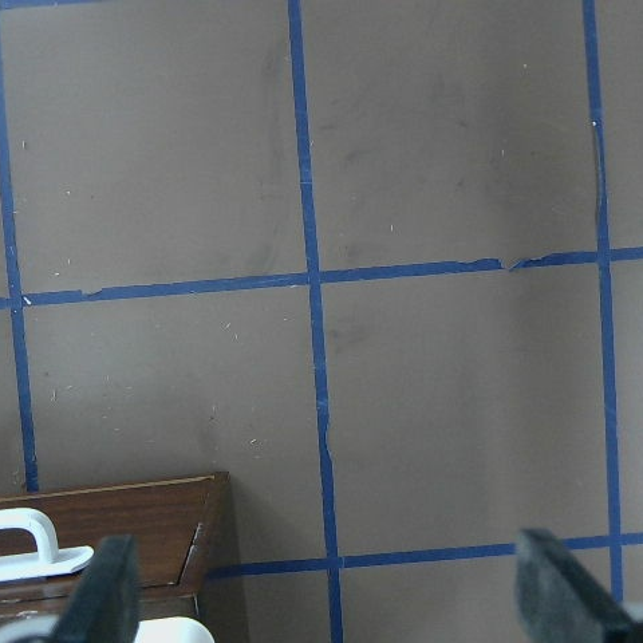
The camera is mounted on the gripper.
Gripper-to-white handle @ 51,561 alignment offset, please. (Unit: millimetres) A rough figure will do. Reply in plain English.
Go 153 mm to the left and 114 mm down.
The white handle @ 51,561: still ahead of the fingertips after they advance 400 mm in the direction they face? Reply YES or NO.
NO
